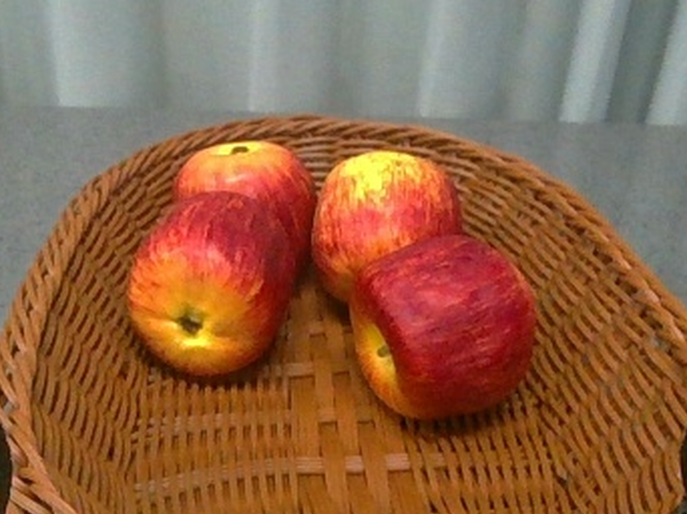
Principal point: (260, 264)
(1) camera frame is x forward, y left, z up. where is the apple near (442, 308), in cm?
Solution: (28.4, -6.4, -1.5)
